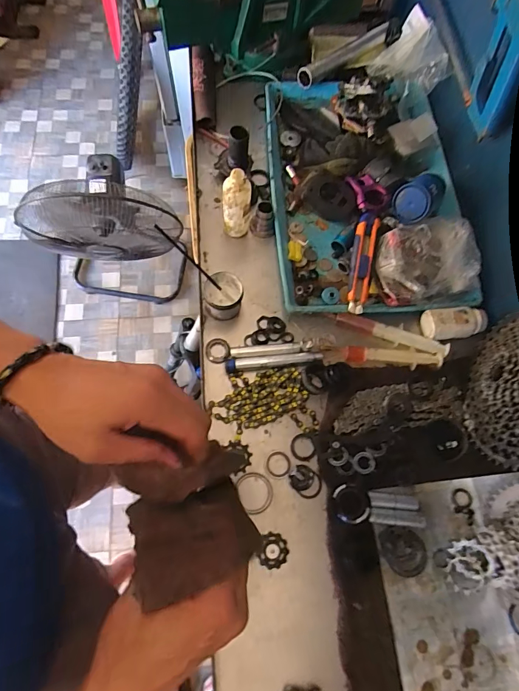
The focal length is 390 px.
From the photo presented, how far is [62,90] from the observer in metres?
1.89

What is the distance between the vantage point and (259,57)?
2.333 ft

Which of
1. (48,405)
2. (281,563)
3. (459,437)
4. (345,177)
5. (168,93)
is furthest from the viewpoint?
(168,93)

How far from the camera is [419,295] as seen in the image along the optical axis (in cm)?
54.2

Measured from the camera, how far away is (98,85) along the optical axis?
208.6 centimetres

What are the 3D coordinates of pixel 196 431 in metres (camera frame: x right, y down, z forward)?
(-0.047, 0.064, 0.290)

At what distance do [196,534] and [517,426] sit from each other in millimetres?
367

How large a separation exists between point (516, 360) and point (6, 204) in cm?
198.2

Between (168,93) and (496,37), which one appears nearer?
(496,37)

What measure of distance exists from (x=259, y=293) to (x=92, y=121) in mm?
1845

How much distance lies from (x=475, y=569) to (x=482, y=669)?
104mm

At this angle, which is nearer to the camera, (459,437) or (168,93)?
(459,437)

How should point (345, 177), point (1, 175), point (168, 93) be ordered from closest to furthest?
point (345, 177)
point (168, 93)
point (1, 175)

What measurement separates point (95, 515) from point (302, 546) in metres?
1.07

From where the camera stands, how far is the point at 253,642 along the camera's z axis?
43.7 centimetres

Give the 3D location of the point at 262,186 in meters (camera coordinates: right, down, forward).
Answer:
(0.006, -0.271, 0.658)

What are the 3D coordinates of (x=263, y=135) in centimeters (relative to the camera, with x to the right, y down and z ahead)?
(0.7, -37.4, 69.0)

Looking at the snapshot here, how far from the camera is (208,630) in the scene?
23.8 cm

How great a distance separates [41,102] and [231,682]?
2383 millimetres

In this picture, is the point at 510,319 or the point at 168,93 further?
the point at 168,93

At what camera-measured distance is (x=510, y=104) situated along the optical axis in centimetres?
48.9

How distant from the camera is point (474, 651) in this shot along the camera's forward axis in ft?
1.46

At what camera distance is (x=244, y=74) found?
0.73 metres
